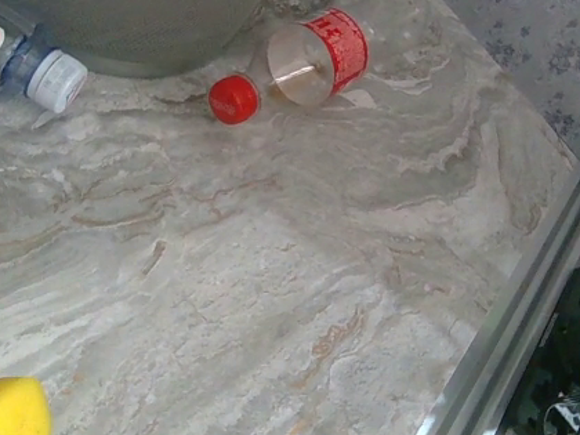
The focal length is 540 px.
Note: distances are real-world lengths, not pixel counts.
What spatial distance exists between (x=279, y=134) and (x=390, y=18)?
0.726 ft

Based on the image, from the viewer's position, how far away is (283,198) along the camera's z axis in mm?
383

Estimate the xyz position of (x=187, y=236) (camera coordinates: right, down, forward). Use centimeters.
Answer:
(-6.3, 1.2, 33.5)

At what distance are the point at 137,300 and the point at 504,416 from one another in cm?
28.1

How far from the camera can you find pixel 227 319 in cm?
32.6

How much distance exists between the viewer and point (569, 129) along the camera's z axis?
669mm

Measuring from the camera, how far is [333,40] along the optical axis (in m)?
0.38

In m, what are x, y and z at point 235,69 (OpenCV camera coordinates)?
(-0.041, -0.112, 0.410)

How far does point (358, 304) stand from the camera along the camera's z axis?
37.6 centimetres

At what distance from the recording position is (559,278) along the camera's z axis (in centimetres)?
49.8

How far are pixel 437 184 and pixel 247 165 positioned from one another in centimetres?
18.0

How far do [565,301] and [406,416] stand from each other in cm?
21.9

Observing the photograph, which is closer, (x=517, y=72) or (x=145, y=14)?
(x=145, y=14)

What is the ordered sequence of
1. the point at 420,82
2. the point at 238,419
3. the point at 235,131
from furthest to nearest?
the point at 420,82
the point at 235,131
the point at 238,419

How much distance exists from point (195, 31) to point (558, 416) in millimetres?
382

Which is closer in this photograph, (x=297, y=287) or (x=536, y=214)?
(x=297, y=287)

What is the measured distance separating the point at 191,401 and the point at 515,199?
0.37 metres

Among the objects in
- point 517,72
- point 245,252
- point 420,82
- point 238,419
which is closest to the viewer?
point 238,419

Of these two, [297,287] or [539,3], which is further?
[539,3]

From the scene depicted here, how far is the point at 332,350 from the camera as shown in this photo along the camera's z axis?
351mm

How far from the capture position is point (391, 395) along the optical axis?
0.36 meters

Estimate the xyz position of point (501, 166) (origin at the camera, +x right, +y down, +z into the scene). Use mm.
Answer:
(209, -50, 525)

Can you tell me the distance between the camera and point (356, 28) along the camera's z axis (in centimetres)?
39.9
